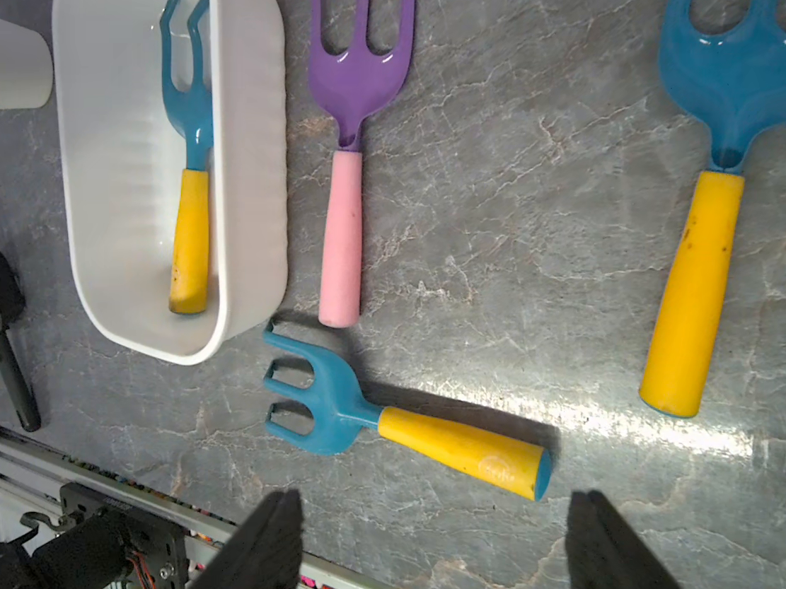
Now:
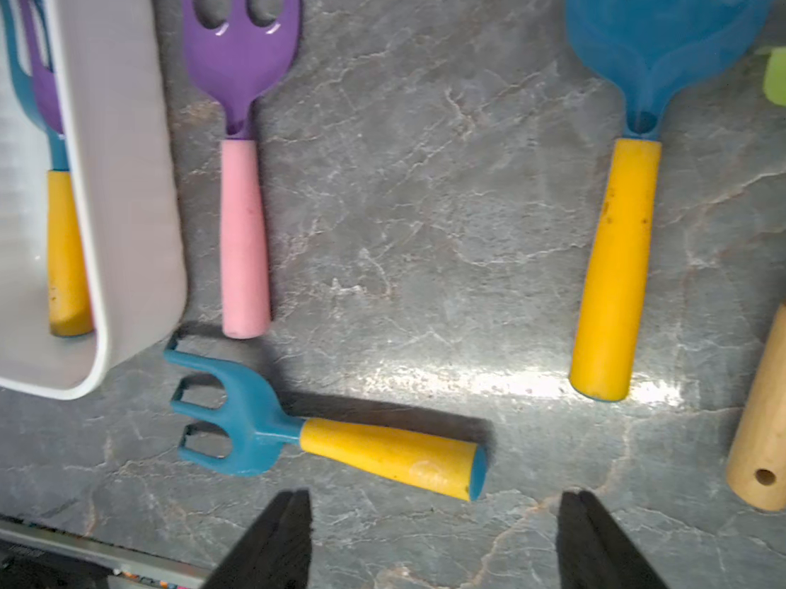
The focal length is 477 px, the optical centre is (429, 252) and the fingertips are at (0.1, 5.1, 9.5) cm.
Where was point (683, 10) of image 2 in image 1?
[773, 58]
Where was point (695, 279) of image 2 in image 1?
[771, 309]
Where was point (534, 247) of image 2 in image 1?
[612, 266]
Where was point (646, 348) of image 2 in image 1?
[718, 372]
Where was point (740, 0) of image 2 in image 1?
out of view
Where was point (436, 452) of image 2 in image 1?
[505, 450]
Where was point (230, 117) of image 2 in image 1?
[343, 131]
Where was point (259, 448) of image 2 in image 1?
[339, 429]
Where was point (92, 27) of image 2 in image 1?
[240, 53]
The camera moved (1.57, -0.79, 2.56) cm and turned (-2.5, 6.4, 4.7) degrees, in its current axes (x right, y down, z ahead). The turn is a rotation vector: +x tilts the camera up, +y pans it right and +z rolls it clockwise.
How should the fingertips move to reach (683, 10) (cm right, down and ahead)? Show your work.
Match in image 1: (773, 58)
Lens distortion: small, but non-square pixels can throw off triangulation
Depth by eye ≈ 17.8 cm
Right of the camera ≈ 9.5 cm
Down from the camera ≈ -8.4 cm
From the fingertips = (right, down, depth) - fingertips = (9.5, -8.4, 17.8) - (0.1, 5.1, 9.5) = (9.4, -13.5, 8.3) cm
Between the fingers? no
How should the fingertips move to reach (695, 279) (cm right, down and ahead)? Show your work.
Match in image 1: (771, 309)
Lens distortion: small, but non-square pixels can throw off triangulation
Depth by eye ≈ 20.3 cm
Right of the camera = (x - centre x) · depth / focal length = (695 - 429) · 20.3 / 477 = 11.3 cm
Down from the camera = (y - centre y) · depth / focal length = (279 - 252) · 20.3 / 477 = 1.1 cm
From the fingertips = (right, down, depth) - fingertips = (11.3, 1.1, 20.3) - (0.1, 5.1, 9.5) = (11.2, -4.0, 10.8) cm
Between the fingers? no
